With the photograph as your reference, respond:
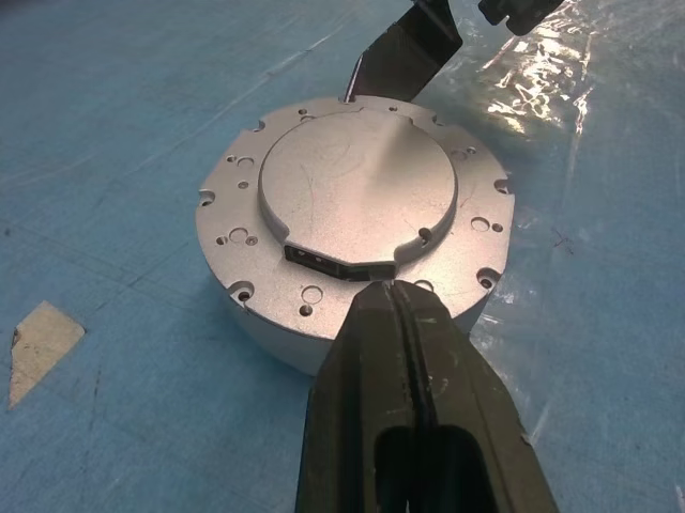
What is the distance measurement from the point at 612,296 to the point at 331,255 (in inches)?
4.32

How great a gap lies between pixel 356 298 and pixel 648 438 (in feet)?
0.318

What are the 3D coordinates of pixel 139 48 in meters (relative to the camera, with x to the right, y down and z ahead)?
(-0.140, -0.145, 0.287)

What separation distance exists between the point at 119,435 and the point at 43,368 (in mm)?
38

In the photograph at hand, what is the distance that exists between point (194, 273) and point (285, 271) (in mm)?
57

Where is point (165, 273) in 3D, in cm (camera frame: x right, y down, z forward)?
(-6.6, 0.6, 15.6)

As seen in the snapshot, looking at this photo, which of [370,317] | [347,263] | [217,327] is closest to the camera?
[370,317]

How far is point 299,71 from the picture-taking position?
0.268m

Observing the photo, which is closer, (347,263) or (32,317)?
(347,263)

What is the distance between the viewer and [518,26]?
0.180 m

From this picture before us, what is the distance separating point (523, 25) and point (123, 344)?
201 millimetres

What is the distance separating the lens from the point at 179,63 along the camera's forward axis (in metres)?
0.272

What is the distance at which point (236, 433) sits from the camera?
0.119 metres

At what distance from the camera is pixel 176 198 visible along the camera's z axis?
183mm

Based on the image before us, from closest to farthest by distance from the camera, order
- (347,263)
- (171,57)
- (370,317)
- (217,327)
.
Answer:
(370,317) → (347,263) → (217,327) → (171,57)

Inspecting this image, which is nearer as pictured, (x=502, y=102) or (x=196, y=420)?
(x=196, y=420)

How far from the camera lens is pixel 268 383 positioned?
0.425 feet

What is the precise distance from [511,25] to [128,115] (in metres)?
0.198

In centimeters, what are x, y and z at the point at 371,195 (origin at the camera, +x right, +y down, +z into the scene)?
(0.8, -1.8, 12.3)

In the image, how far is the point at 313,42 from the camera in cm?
29.6

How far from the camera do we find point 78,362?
134mm

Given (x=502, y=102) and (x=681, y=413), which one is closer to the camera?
(x=681, y=413)

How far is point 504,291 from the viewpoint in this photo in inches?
5.99
